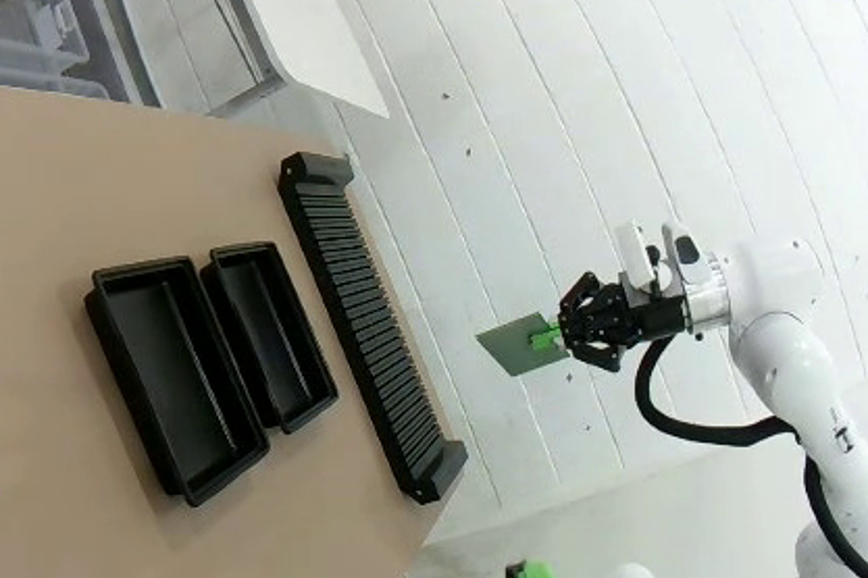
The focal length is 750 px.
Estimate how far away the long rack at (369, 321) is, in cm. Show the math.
Physical span ≈ 48.4 cm
Edge pixels: (303, 152), (442, 495)
Apparent span = √((442 − 303)² + (495 − 152)²) = 370 px
Distance = focal length × physical span ÷ apparent span = 750 × 48.4 ÷ 370 = 98.1 cm
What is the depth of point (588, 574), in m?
2.02
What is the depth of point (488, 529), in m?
2.15
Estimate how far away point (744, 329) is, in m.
0.75
